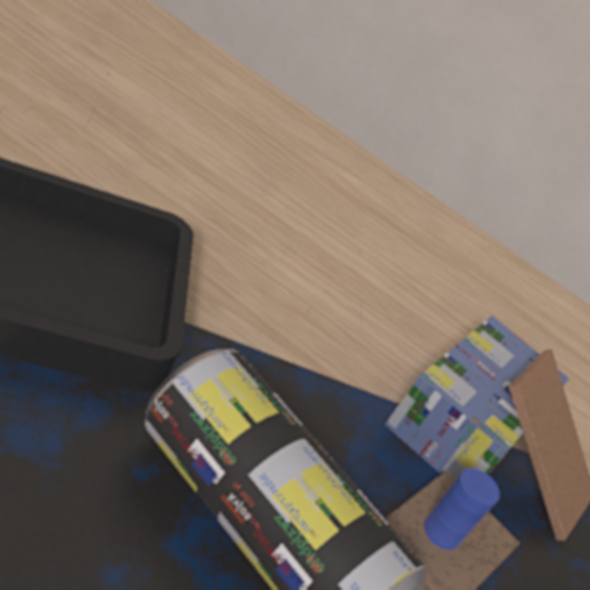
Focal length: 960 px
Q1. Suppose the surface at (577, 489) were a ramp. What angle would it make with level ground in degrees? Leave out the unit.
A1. 39

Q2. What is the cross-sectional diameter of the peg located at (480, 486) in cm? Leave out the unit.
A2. 2.0

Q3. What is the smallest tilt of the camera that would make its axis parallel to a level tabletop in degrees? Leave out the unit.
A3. 36

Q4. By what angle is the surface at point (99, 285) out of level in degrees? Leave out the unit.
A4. 0

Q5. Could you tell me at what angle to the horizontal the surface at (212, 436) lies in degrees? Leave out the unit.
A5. 55

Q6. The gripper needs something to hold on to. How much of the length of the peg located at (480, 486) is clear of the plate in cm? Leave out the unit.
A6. 3.6

